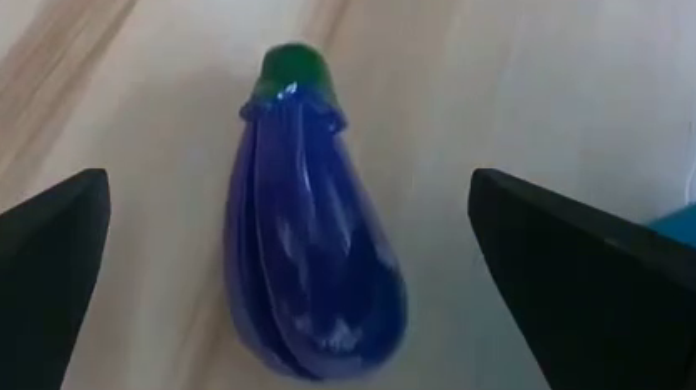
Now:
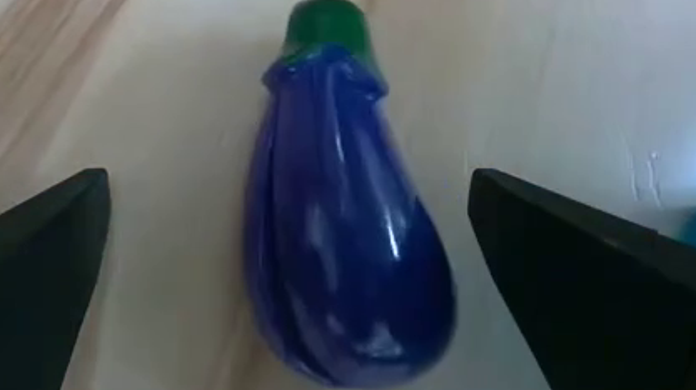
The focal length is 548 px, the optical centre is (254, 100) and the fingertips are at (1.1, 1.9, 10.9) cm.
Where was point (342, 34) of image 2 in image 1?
[308, 75]
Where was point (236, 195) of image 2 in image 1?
[219, 214]
